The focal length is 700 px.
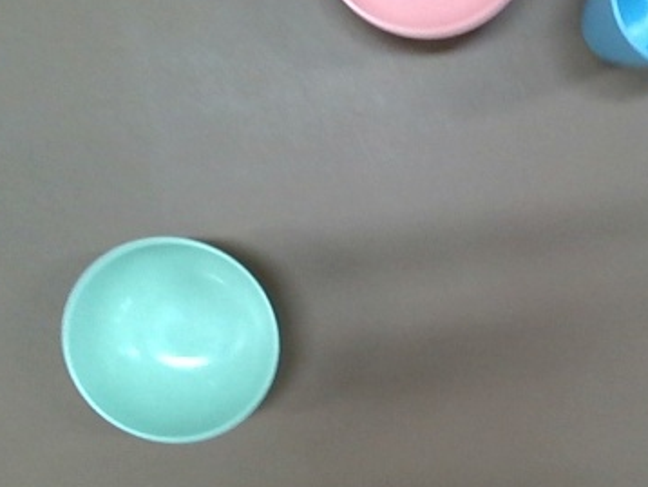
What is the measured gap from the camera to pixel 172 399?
493 millimetres

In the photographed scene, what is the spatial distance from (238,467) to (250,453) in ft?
0.049

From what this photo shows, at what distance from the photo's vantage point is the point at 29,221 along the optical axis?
0.516 meters

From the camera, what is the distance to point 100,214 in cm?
51.2

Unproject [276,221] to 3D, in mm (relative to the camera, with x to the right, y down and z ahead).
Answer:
(-32, -15, 502)

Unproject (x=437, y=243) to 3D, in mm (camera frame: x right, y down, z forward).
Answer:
(81, 0, 492)

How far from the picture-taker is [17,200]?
0.514 meters

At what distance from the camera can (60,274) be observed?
1.707ft

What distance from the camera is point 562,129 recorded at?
18.66 inches

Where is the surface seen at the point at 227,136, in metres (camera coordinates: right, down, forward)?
(-0.065, -0.073, 0.496)

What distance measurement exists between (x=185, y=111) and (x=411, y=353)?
0.231 m

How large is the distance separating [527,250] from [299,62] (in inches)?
8.06

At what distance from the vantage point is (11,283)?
1.717 feet

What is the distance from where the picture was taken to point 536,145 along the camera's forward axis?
47.7 centimetres

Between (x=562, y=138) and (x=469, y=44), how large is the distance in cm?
9.1

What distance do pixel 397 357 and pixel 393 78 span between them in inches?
7.75

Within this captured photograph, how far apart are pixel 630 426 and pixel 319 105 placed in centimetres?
32.8

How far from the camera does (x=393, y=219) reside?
49.3 cm
